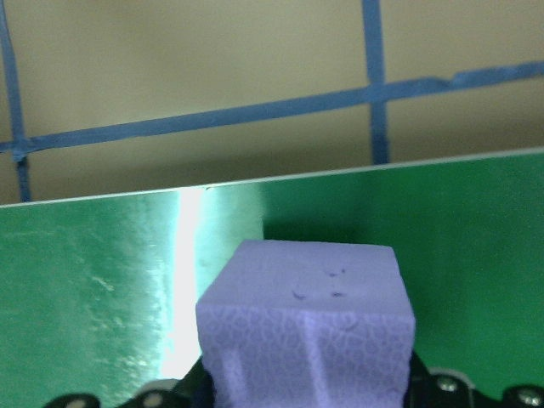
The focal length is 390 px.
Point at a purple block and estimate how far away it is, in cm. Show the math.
Pixel: (307, 323)
Edge pixels: (197, 324), (414, 324)
Apparent size = 414 - 197 = 217 px
Real size: about 6.3 cm
Depth = focal length * real size / apparent size = 390 * 6.3 / 217 = 11.3 cm
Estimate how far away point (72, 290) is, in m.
0.201
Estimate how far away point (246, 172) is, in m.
0.253
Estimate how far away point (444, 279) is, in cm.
17.7
